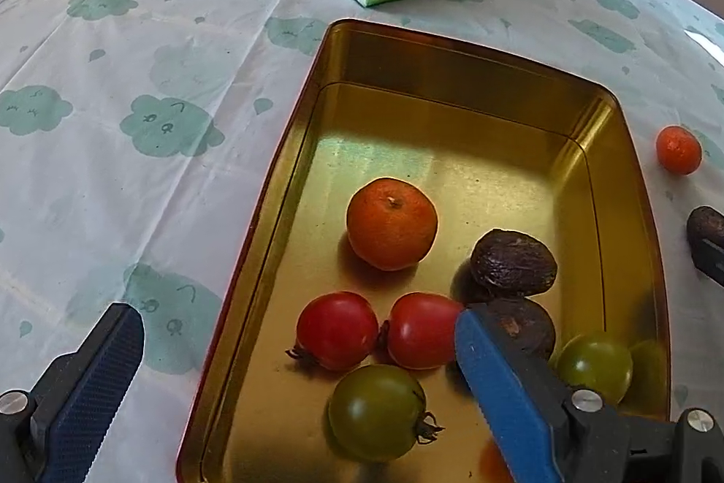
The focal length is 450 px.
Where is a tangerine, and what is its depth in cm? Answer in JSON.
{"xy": [389, 213], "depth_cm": 18.3}
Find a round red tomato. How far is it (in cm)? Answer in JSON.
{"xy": [337, 331], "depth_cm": 16.1}
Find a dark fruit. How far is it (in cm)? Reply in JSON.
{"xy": [511, 262], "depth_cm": 17.7}
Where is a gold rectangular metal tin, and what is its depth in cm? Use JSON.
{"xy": [507, 140], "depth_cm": 25.2}
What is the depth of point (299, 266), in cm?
20.4
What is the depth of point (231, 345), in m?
0.15
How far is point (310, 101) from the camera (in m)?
0.22
